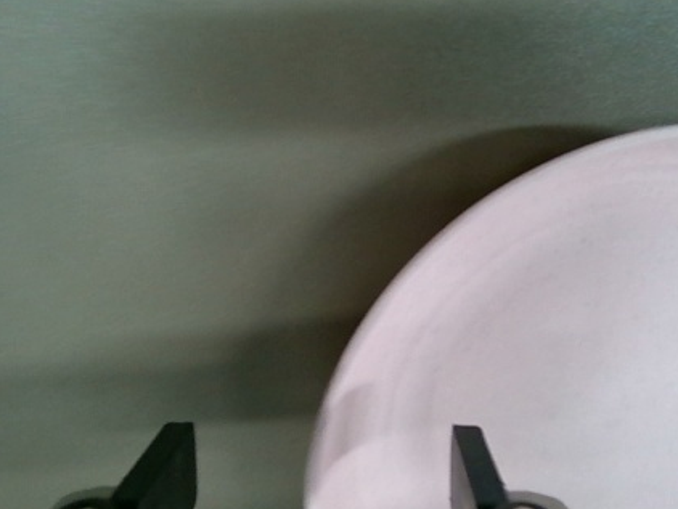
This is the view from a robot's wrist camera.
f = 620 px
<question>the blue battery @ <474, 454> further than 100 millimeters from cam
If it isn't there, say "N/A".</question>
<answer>N/A</answer>
<question>Work out how far the pink plate @ <611, 346> is from the camera's viewpoint. In millimeters, please. If it isn't there, say "N/A".</question>
<answer>About 192 millimeters</answer>
